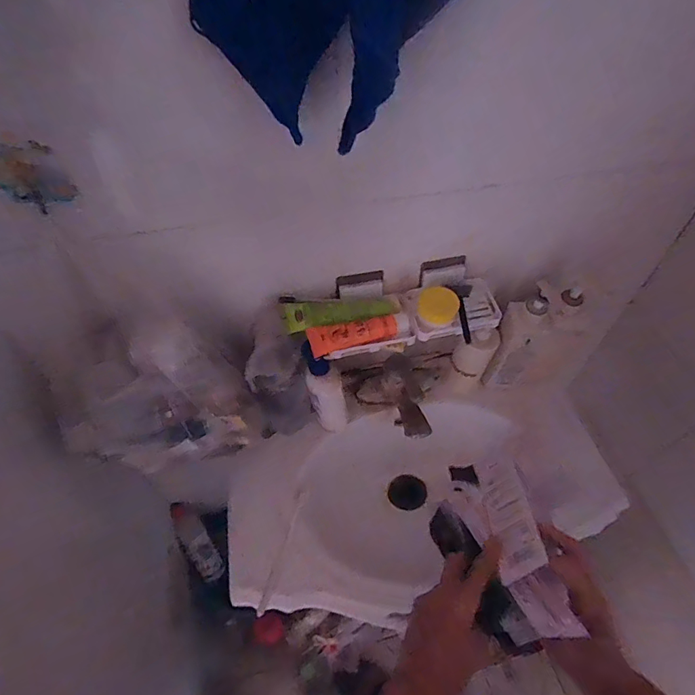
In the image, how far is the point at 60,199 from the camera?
1.440 ft

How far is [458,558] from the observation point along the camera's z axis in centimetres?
43.2

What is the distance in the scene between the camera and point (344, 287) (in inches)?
24.45

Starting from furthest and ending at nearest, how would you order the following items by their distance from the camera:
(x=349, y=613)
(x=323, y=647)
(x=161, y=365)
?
(x=323, y=647)
(x=349, y=613)
(x=161, y=365)

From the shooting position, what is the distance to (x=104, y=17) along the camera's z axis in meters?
0.403

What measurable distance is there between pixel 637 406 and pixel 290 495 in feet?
2.323

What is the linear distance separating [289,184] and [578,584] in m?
0.532

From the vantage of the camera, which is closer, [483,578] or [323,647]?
[483,578]

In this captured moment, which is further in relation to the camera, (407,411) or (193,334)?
(407,411)

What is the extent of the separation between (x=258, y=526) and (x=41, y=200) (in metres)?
0.483

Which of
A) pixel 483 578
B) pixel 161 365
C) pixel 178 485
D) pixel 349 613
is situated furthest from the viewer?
pixel 178 485

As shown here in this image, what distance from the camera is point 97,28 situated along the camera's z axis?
403 mm

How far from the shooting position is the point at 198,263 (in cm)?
53.8

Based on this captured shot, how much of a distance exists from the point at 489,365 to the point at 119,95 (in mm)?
606

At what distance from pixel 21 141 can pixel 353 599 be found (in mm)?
651

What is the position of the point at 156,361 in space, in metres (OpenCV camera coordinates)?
(-0.227, 0.017, 0.522)

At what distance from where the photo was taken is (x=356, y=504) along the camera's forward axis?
793 millimetres

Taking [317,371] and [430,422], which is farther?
[430,422]

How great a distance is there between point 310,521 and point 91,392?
0.354 meters

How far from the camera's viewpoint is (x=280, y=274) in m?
0.585

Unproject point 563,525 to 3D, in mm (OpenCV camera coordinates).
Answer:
(357, 295, 712)

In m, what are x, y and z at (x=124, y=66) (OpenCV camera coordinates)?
(-0.216, -0.272, 0.428)

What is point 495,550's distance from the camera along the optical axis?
431mm
